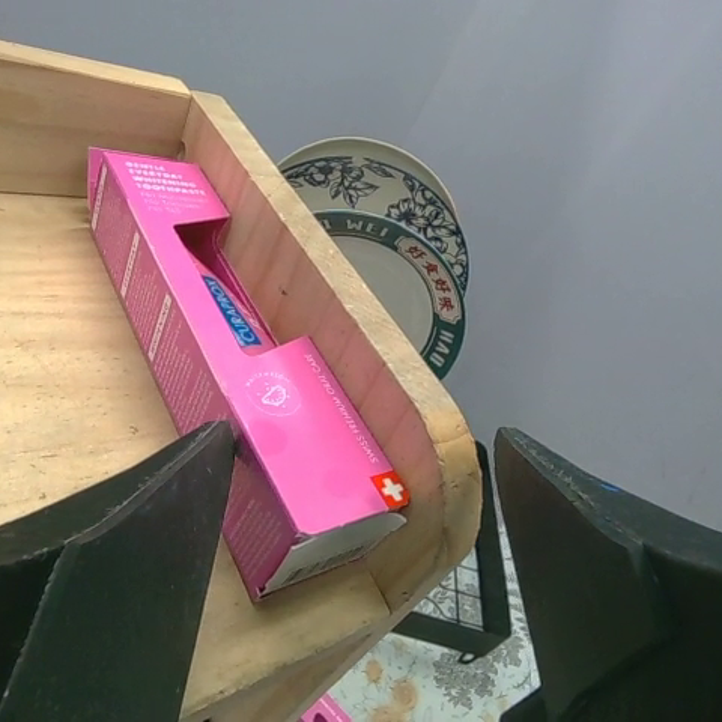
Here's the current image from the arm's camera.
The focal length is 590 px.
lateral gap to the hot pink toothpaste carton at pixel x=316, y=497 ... 1.1 cm left.
